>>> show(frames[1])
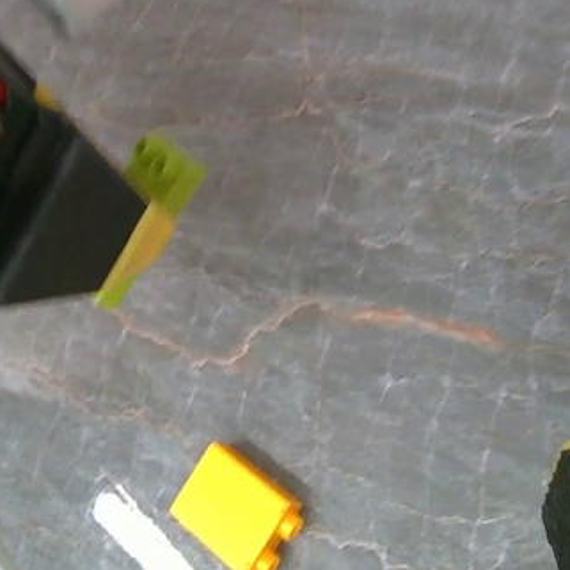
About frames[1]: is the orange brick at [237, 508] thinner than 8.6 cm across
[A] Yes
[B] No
A
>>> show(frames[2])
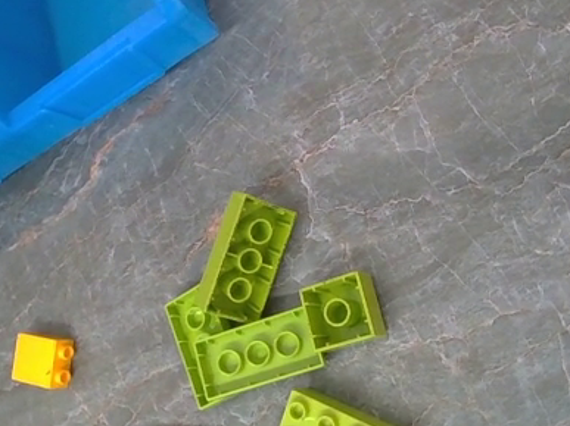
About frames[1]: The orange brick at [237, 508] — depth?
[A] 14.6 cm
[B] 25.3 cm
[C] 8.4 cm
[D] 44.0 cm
B
